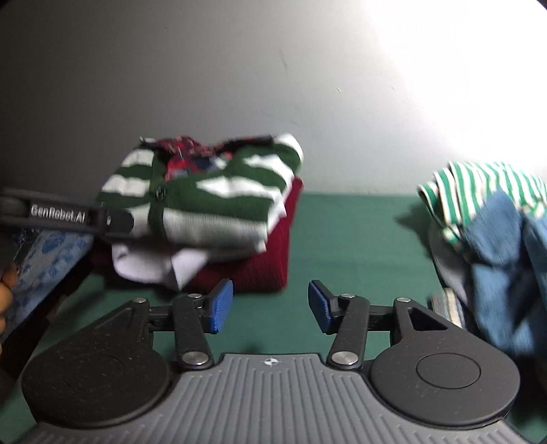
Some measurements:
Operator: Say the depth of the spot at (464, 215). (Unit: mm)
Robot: about 251 millimetres
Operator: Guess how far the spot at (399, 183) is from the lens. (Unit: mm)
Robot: about 406 millimetres
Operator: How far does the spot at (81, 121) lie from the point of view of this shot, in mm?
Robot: about 463 millimetres
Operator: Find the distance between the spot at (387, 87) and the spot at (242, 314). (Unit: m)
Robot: about 0.379 metres
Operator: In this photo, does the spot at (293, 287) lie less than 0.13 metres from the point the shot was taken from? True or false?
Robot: false
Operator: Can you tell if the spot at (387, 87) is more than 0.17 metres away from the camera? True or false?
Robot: true
